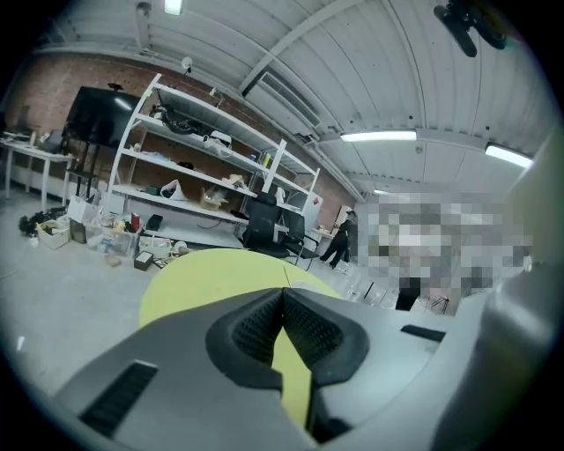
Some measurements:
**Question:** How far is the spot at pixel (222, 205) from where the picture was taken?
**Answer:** Around 249.2 centimeters.

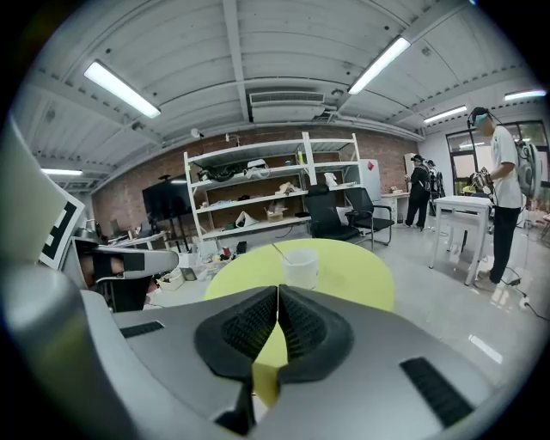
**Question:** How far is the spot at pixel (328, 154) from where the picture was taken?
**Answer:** Around 291.0 centimeters.

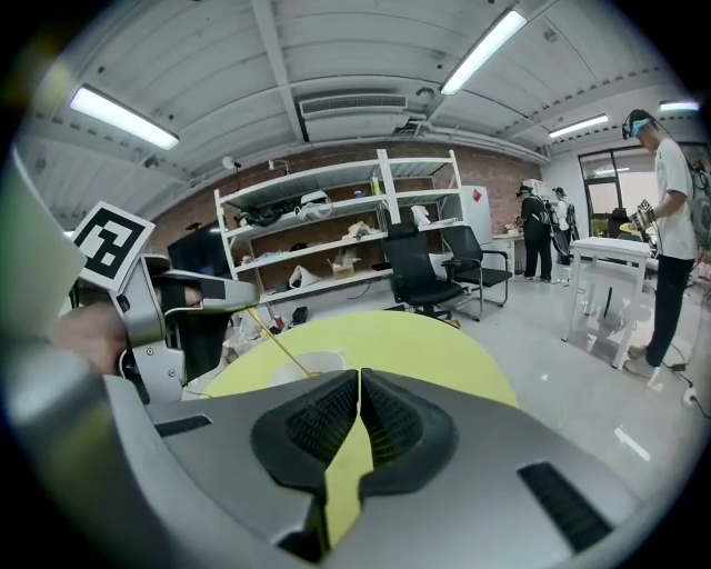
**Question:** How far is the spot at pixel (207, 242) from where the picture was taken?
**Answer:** Around 188.6 centimeters.

